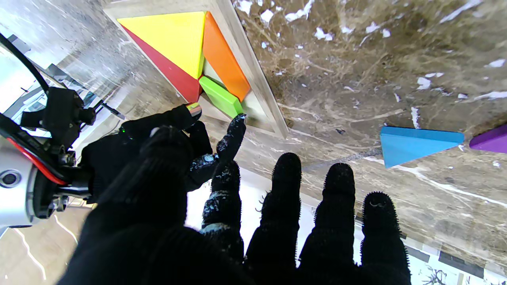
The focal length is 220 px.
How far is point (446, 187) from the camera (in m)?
0.187
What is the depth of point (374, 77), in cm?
13.2
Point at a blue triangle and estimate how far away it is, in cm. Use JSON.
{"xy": [409, 143], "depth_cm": 15.3}
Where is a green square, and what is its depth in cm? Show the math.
Pixel: (224, 100)
Edge pixels: (199, 83), (241, 112)
Size in the image = √((241 − 199)² + (112 − 83)²) = 51 px
Actual size ≈ 5.3 cm
Distance = focal length × actual size ÷ size in the image = 220 × 5.3 ÷ 51 = 22.9 cm
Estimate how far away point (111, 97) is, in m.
0.653
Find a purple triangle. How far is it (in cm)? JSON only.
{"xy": [490, 141], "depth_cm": 11.8}
